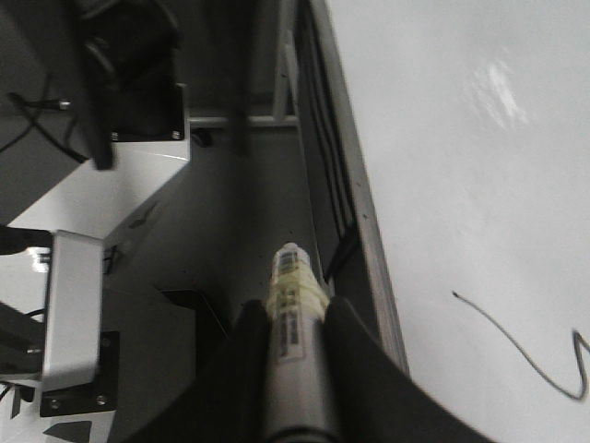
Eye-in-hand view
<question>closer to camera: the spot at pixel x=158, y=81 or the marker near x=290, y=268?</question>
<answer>marker near x=290, y=268</answer>
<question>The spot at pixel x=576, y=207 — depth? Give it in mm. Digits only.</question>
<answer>310</answer>
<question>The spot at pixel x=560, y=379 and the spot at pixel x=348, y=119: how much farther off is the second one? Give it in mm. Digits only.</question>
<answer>177</answer>
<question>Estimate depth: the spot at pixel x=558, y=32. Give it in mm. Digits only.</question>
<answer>345</answer>
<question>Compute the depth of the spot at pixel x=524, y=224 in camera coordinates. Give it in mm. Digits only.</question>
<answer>331</answer>
